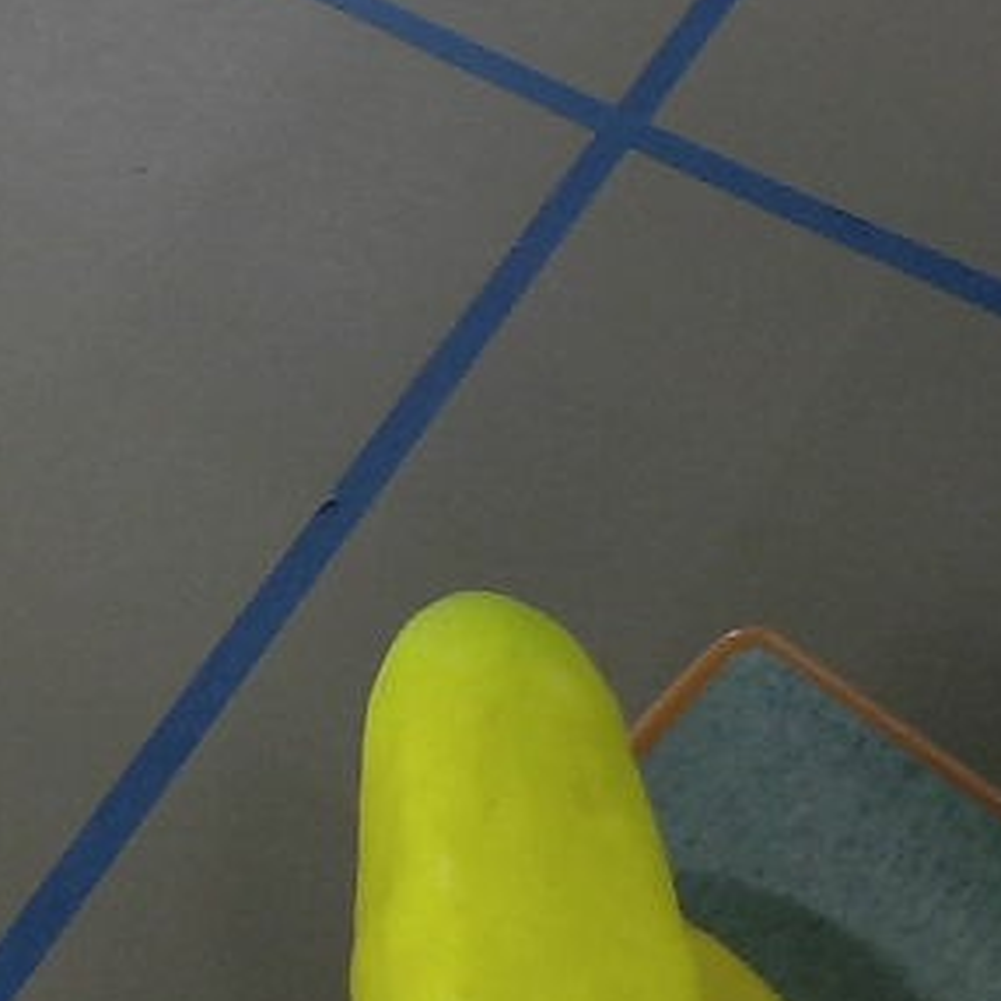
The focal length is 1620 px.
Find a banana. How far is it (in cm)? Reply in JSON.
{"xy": [523, 981], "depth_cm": 16.8}
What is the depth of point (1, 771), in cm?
35.7
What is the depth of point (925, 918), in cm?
28.3
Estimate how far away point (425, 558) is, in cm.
37.9
